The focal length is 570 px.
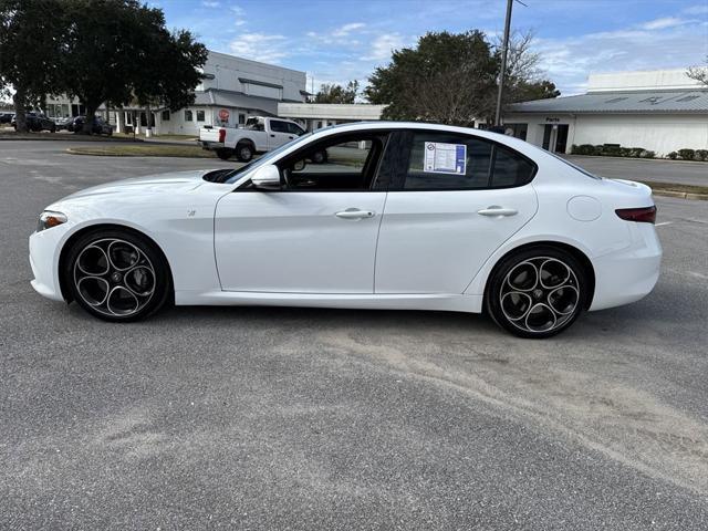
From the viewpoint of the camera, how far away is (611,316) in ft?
16.5

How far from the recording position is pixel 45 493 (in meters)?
2.43

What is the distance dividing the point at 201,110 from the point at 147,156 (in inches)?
1735

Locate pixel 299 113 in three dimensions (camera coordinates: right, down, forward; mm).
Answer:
(-6156, -17101, 63688)

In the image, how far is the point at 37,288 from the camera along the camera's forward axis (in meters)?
4.36

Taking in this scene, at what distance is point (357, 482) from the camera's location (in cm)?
258

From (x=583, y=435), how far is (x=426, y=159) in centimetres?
219

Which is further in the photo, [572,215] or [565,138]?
[565,138]

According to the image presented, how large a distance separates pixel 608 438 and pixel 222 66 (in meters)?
75.3

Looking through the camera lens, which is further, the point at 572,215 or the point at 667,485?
the point at 572,215

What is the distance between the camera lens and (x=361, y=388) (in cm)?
347

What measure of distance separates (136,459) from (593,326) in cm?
371

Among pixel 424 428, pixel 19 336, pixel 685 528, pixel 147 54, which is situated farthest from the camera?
pixel 147 54

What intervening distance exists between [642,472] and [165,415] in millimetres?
2456

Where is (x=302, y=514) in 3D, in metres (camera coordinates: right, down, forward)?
(-0.21, 1.04, 2.36)

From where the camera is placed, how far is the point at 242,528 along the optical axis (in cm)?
227

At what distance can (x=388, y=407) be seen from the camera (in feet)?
10.7

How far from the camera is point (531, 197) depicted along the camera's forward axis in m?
4.18

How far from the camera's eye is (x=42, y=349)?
3869 millimetres

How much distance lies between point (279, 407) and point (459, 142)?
2.37 m

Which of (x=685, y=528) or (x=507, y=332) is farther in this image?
(x=507, y=332)

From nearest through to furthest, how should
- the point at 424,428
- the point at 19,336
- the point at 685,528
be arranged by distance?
the point at 685,528
the point at 424,428
the point at 19,336

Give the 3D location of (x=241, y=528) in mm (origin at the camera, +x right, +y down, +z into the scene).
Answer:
(-450, 1054, 2271)
